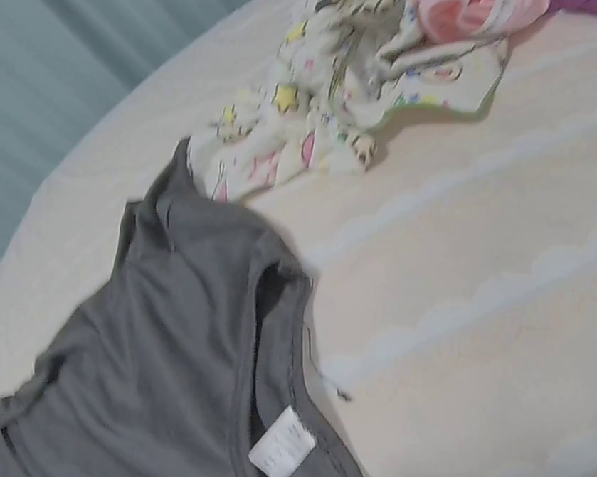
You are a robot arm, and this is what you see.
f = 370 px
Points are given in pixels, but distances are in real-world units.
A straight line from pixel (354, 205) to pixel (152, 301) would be 17.7 centimetres long.
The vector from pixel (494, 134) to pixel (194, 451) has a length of 25.3 centimetres.
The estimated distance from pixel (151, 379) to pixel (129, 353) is 4.8 centimetres.
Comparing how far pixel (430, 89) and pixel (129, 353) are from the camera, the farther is pixel (129, 353).
